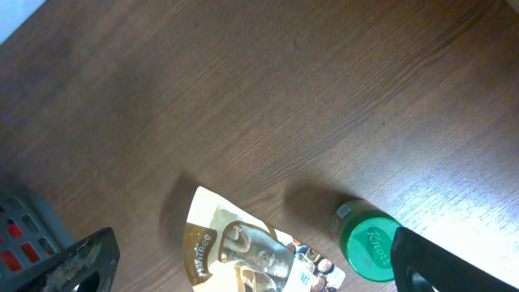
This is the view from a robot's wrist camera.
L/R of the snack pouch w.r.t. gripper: left
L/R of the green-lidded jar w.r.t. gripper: right
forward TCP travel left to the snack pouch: 0.158 meters
